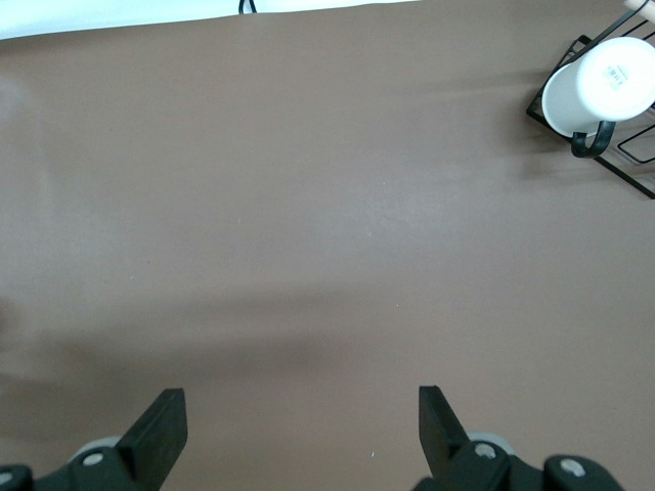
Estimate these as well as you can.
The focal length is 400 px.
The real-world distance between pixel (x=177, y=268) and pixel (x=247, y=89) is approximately 28.7 cm.
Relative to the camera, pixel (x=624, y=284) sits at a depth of 56.2 cm.
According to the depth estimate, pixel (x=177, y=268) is 59.2 cm from the camera.
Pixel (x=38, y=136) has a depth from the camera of 60.1 cm.
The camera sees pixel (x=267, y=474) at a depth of 58.5 cm.
